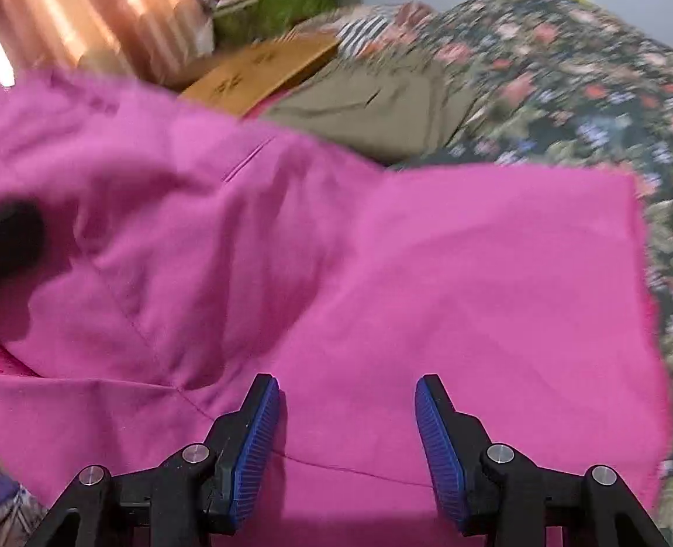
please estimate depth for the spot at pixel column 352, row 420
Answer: 10.7 centimeters
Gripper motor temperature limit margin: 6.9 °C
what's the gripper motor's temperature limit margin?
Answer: 6.9 °C
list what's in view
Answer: Pink fabric, olive cloth, wooden board-like item, striped fabric, floral cover, shiny orange-pink fabric, green item, gripper fingers
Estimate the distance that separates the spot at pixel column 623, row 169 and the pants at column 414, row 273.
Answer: 24.0 centimeters
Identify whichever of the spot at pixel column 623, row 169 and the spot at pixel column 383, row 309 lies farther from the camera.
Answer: The spot at pixel column 623, row 169
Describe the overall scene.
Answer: A bright pink piece of fabric or clothing fills most of the view, with two black gripper fingers with blue ribbed pads in front of it. Behind it are an olive-coloured folded cloth, a flat yellowish-brown wooden item and some striped fabric. A dark floral cover lies underneath and to the right.
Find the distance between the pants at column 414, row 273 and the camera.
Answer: 14.1 centimeters
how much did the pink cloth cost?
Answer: Can't tell from the photo.
